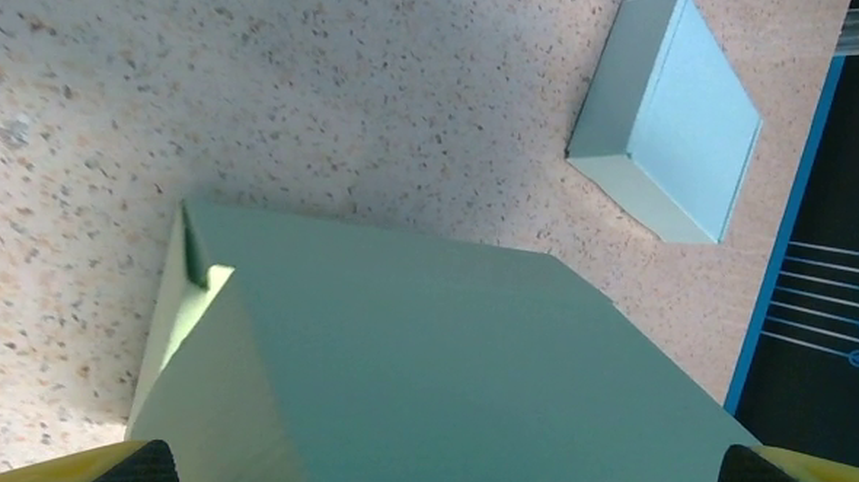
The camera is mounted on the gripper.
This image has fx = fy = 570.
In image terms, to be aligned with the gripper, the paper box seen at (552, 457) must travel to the left.
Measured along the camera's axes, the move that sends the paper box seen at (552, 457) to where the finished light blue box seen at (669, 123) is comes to 4 inches right, 5 inches up and 8 inches forward.
